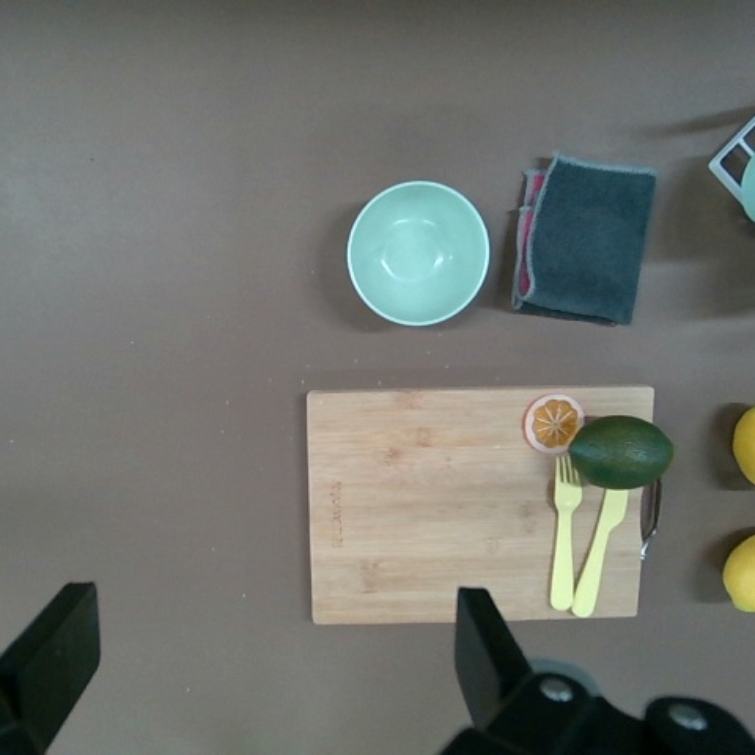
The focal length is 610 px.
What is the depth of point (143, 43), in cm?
53.8
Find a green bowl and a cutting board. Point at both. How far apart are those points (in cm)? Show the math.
Green bowl: pixel (419, 244), depth ≈ 54.9 cm
Cutting board: pixel (430, 486), depth ≈ 58.7 cm
Difference in the image plane ≈ 22.6 cm
Depth difference = 58.7 − 54.9 = 3.8 cm
Straight-line distance = √(difference in the image plane² + depth difference²) = √(22.6² + 3.8²) = 22.9 cm
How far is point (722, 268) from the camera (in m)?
0.565
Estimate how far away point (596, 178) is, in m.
0.540
